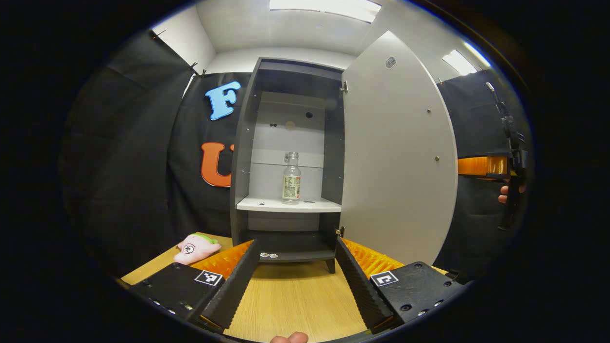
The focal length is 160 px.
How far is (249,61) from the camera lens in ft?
3.01

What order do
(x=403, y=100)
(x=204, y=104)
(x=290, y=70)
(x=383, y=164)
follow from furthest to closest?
(x=204, y=104) > (x=290, y=70) > (x=383, y=164) > (x=403, y=100)

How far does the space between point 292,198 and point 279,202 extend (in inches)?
2.71

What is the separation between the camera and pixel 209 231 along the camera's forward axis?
747 millimetres

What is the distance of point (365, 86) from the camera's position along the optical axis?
363 millimetres

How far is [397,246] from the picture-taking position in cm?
23.4

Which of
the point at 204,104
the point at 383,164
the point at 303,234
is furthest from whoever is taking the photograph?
the point at 204,104

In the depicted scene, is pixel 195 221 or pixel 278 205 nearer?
pixel 278 205

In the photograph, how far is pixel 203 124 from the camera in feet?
2.48

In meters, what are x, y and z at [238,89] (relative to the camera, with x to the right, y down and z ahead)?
(-0.428, -0.604, 0.816)

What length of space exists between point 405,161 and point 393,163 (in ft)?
0.11

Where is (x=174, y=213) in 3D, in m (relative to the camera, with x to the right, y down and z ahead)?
(-0.815, 0.295, 0.682)

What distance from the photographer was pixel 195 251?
41.0 centimetres

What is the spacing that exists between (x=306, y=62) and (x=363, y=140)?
16.08 inches

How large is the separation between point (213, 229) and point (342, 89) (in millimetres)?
1033

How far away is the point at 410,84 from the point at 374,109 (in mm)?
135

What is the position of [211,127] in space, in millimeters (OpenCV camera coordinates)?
(-556, -299, 768)

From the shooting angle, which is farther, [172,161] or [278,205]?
[172,161]

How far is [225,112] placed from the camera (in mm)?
793

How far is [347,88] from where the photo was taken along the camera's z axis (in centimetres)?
47.1

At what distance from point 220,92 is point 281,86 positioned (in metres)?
0.51

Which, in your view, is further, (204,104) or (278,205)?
(204,104)

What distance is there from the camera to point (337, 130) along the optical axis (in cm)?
56.8
